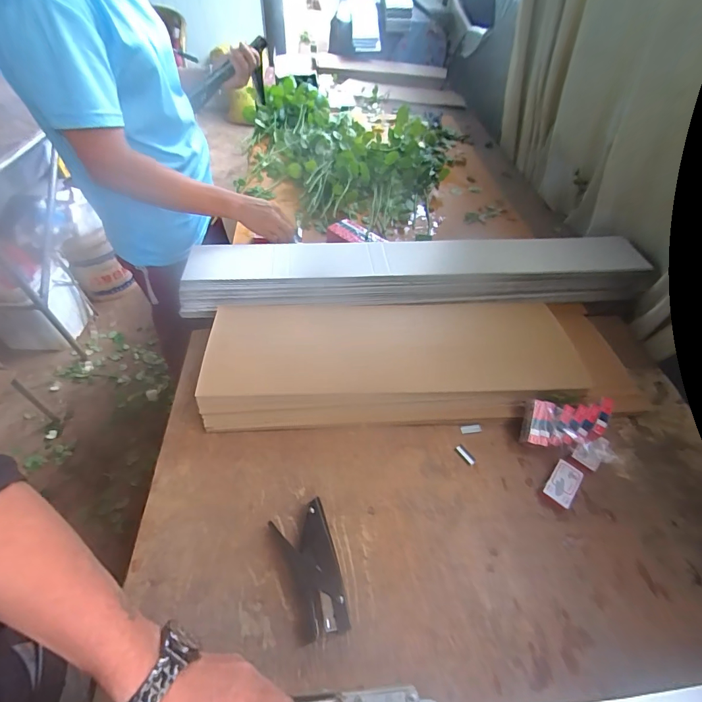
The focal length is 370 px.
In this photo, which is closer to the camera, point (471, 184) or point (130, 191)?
point (130, 191)

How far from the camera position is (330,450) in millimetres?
588

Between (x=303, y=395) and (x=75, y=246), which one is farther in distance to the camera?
(x=75, y=246)

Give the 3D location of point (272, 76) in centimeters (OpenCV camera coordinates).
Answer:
(-37.4, -130.6, 176.1)

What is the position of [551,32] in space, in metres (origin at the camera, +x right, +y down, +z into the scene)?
(0.591, -0.939, 1.092)

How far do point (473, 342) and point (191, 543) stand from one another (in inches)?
21.47

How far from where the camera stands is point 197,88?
875 mm

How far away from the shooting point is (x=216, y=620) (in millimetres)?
441

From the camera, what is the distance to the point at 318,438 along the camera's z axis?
0.60 meters

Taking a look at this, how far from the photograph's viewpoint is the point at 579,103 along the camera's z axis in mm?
1002

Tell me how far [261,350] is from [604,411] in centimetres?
57.5

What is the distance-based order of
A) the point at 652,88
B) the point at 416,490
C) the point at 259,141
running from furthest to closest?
1. the point at 259,141
2. the point at 652,88
3. the point at 416,490

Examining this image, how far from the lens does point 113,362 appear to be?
1.54 meters

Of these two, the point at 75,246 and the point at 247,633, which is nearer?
the point at 247,633

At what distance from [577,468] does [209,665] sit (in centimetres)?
55.0

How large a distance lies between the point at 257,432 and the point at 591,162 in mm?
1036

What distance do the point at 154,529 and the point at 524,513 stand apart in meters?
0.52

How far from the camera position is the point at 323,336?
67.9cm

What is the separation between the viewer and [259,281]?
0.73 meters

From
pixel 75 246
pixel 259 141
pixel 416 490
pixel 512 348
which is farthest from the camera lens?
pixel 75 246

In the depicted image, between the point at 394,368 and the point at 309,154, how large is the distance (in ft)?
2.88

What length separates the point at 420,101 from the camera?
1666 millimetres

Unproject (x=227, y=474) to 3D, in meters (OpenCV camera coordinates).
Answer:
(-0.185, 0.185, 0.555)
